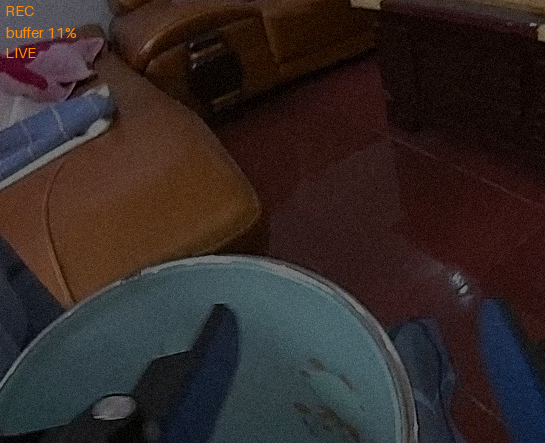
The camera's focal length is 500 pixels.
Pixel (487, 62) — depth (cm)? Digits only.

104.4

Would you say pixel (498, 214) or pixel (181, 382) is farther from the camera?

pixel (498, 214)

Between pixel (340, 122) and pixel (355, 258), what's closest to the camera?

pixel (355, 258)

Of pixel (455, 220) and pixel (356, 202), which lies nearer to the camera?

pixel (455, 220)

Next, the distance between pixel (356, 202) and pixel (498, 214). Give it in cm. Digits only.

37.4

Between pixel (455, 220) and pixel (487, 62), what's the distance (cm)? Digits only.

38.5

